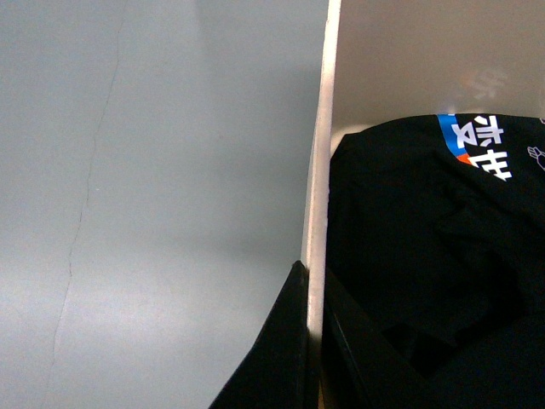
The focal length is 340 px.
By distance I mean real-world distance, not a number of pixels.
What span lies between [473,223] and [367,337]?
8.94 inches

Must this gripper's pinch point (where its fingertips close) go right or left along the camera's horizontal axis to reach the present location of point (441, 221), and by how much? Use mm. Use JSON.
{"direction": "right", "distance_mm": 121}

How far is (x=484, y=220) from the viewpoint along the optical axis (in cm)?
25.5

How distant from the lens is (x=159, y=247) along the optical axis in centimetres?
34.8

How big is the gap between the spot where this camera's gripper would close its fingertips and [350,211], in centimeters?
17.1

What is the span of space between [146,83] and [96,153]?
0.100 m

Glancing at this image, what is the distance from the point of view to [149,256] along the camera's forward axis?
1.134 feet

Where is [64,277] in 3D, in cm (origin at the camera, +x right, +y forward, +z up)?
(-21.1, 34.3, -6.9)

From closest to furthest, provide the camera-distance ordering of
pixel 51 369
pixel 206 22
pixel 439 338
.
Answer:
pixel 439 338, pixel 51 369, pixel 206 22

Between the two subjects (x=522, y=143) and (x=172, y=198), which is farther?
(x=172, y=198)

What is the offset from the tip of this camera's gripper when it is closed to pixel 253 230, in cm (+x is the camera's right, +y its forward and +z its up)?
(-2.8, 24.2, 0.0)

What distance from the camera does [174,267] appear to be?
1.115 ft

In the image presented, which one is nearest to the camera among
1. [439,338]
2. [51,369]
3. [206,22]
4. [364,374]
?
[364,374]

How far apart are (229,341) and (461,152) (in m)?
0.259

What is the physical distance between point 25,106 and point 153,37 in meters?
0.171

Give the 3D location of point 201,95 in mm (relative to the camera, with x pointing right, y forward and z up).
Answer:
(-81, 388, 130)

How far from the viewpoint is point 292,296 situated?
79 millimetres

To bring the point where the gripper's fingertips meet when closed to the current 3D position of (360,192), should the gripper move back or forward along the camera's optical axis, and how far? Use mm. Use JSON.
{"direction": "forward", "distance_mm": 166}

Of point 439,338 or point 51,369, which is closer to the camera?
point 439,338

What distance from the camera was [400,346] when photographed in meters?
0.232

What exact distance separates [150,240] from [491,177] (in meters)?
0.314

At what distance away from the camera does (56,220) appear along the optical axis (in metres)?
0.361

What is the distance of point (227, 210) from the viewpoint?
0.352 m

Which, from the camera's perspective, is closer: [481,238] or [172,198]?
[481,238]

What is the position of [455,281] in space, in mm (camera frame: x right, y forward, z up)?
(134, 247, -53)

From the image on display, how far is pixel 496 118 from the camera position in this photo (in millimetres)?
275

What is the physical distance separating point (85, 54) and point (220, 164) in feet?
0.735
